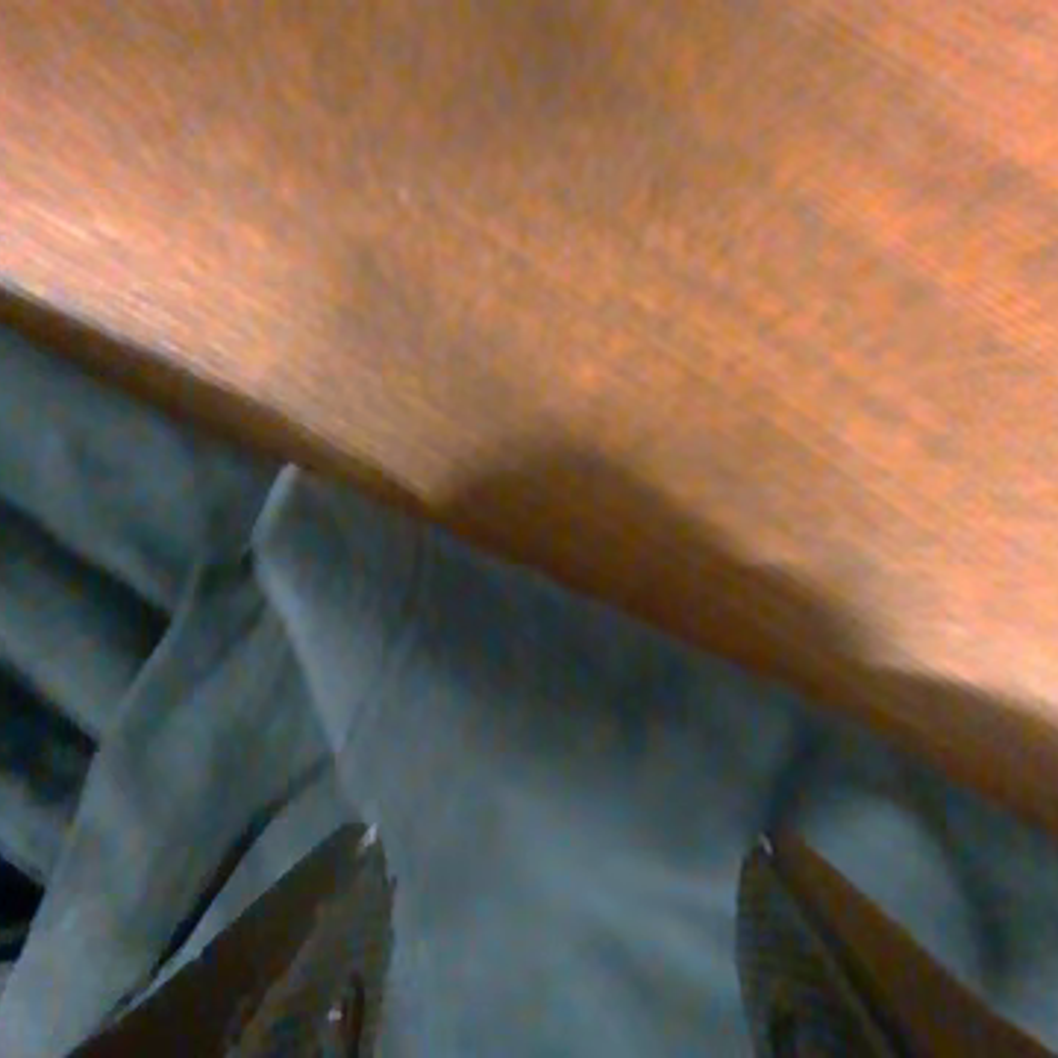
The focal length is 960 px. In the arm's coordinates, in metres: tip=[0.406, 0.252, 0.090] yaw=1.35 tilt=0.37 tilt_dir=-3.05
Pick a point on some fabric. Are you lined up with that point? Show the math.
Fabric: pixel (51, 656)
Spot straight below the gripper: (618, 669)
Error right in the picture: about -0.120 m
Error up in the picture: about -0.002 m
Picture right, in the arm's axes = (cos(yaw), sin(yaw)) = (cos(1.35), sin(1.35)) = (0.219, 0.976)
Picture up, in the arm's axes = (-sin(yaw), cos(yaw)) = (-0.976, 0.219)
Move = error right * picture right + error up * picture up = -0.120 * (0.219, 0.976) + (-0.002) * (-0.976, 0.219) = (-0.024, -0.118) m
Target = tip + move = (0.406, 0.252) + (-0.024, -0.118) = (0.382, 0.134) m
Length of the move = sqrt((-0.024)^2 + (-0.118)^2) = 0.120 m
Lined up (within 0.02 m)? 0.120 >= 0.02, so no
